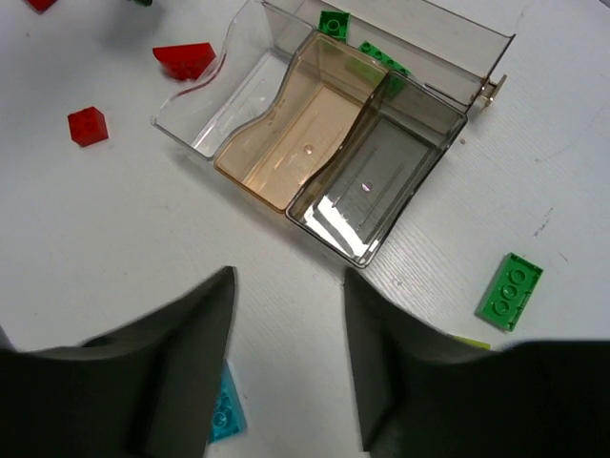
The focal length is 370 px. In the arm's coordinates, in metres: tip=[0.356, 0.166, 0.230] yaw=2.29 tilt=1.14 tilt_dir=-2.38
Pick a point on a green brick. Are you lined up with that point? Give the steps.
Green brick: pixel (334, 20)
Spot straight below the gripper: (317, 307)
Error right in the image ≈ 0.018 m
Error up in the image ≈ 0.294 m
Image right, in the arm's axes = (cos(yaw), sin(yaw)) = (cos(2.29), sin(2.29)) = (-0.659, 0.752)
Image up, in the arm's axes = (-sin(yaw), cos(yaw)) = (-0.752, -0.659)
Move = error right * image right + error up * image up = 0.018 * (-0.659, 0.752) + 0.294 * (-0.752, -0.659) = (-0.233, -0.180) m
Target = tip + move = (0.356, 0.166) + (-0.233, -0.180) = (0.123, -0.014) m
Length of the move = sqrt((-0.233)^2 + (-0.180)^2) = 0.294 m
Lined up (within 0.02 m)? 0.294 >= 0.02, so no
